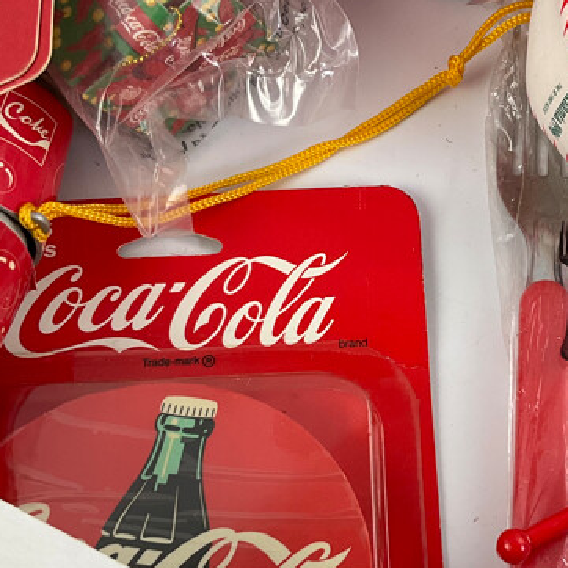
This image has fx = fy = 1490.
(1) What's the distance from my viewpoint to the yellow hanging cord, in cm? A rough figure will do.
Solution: 40 cm
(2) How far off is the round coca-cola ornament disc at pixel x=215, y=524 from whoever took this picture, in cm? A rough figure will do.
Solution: 35 cm
